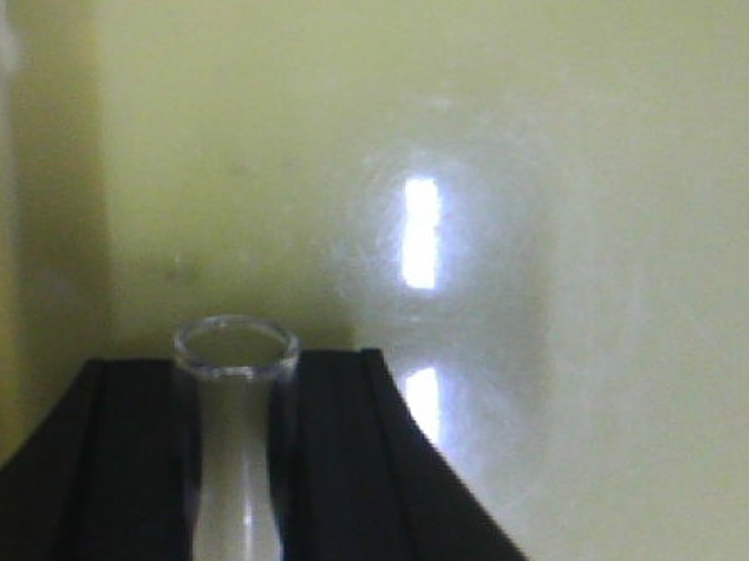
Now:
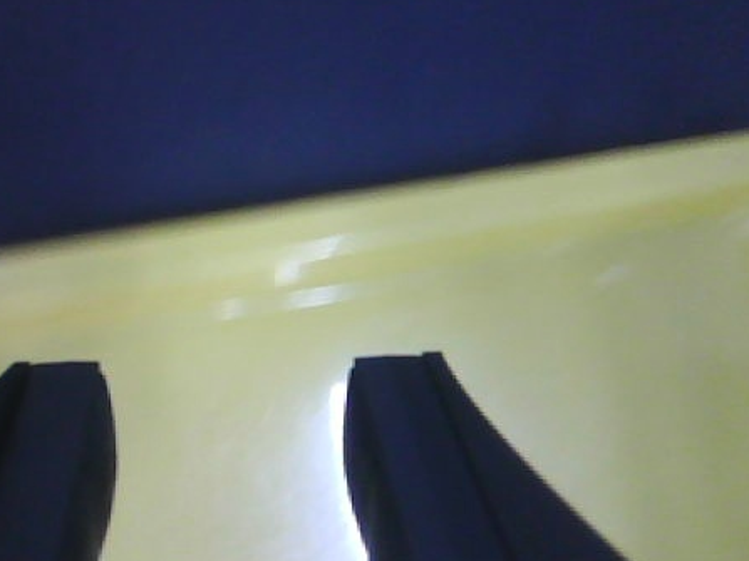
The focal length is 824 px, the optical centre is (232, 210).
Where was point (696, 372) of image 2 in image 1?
out of view
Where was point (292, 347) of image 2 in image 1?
[673, 38]
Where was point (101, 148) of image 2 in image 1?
out of view
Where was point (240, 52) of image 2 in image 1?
out of view
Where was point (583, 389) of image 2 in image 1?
out of view
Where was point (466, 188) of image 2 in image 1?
out of view
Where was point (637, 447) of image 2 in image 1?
out of view
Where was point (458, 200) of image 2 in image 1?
out of view
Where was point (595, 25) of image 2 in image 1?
out of view
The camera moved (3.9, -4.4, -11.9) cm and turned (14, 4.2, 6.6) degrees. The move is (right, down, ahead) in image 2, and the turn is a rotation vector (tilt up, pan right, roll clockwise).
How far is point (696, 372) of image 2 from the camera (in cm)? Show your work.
Same point in image 1: out of view, so can't triangulate
Depth ≈ 27.9 cm
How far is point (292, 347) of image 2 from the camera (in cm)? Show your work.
Same point in image 1: (673, 38)
Lens distortion: small
Without the rotation = (673, 38) rotated by (-14, -4.2, -6.6) degrees = (578, 201)
Shift in x = 578 − 292 = 286 px
Pixels from centre = 578 − 232 = 346 px
Depth = (focal length × move right − pixels from centre × move ahead) / shift = (824 × 3.9 − 346 × (-11.9)) / 286 = (3213.6 − (-4117.4)) / 286 = 7331 / 286 = 25.6 cm
